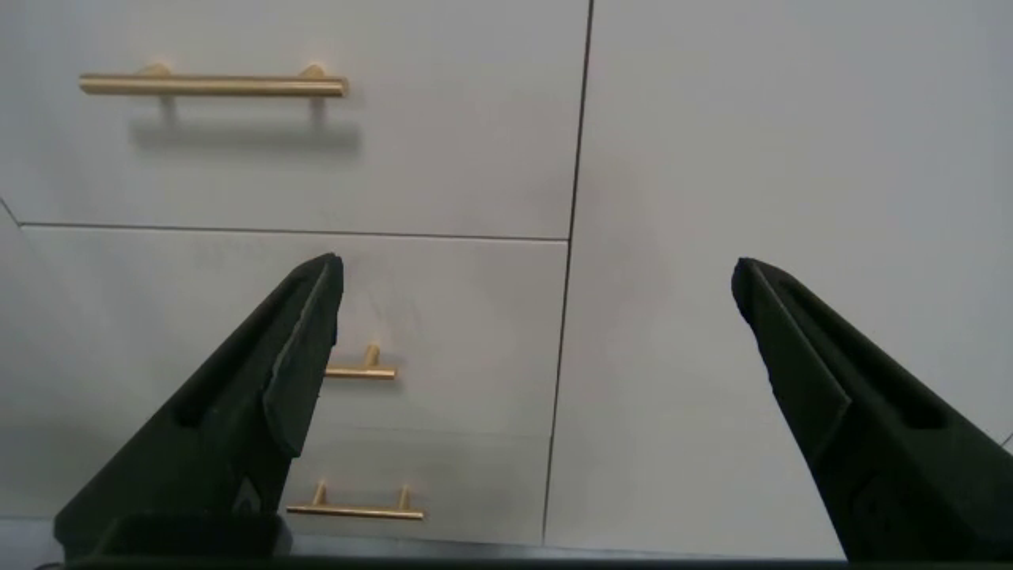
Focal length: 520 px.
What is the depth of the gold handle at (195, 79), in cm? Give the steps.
True size ≈ 13.9 cm
Edge pixels: (79, 79), (347, 81)
Apparent size = sqrt((347 - 79)^2 + (81 - 79)^2) = 268 px
Distance = focal length * true size / apparent size = 520 * 13.9 / 268 = 27.0 cm
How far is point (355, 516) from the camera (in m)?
0.599
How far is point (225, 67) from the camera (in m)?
0.286
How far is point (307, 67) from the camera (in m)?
0.286
